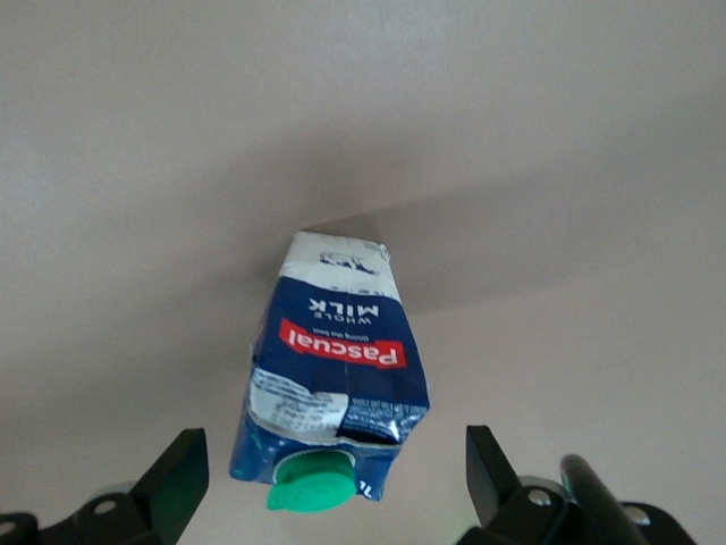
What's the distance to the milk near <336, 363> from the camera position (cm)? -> 18.3 centimetres
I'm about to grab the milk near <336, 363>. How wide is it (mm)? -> 70 millimetres
